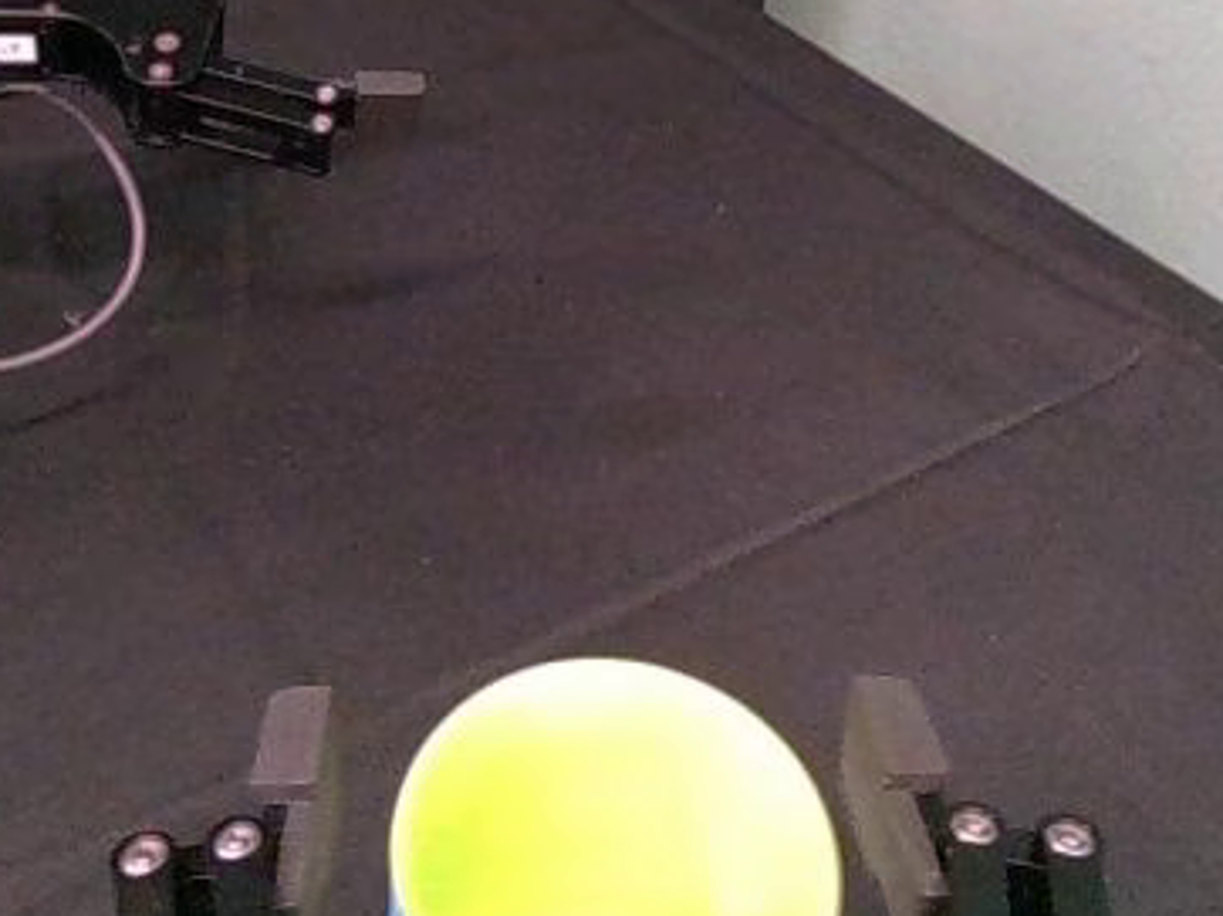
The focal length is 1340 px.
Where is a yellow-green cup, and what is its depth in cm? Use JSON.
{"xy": [609, 836], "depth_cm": 21.9}
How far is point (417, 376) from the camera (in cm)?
41.7
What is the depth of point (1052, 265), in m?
0.486
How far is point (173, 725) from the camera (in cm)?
31.3
